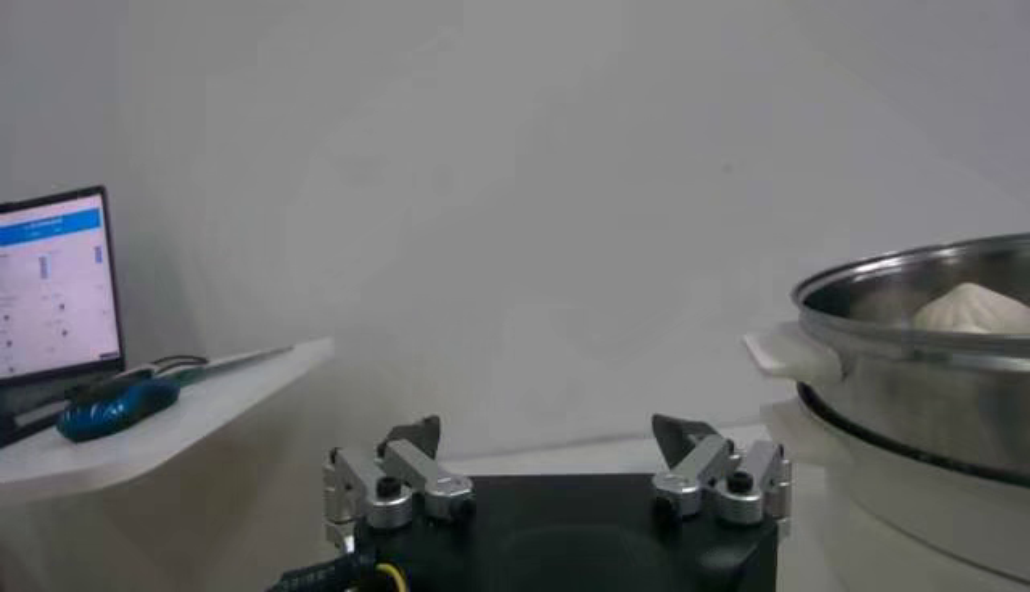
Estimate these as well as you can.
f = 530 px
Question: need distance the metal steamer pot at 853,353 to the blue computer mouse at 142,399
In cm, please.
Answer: Around 52.6 centimeters.

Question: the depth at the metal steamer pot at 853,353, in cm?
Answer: Around 30.7 centimeters.

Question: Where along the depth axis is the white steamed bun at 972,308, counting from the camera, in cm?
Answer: Around 37.8 centimeters.

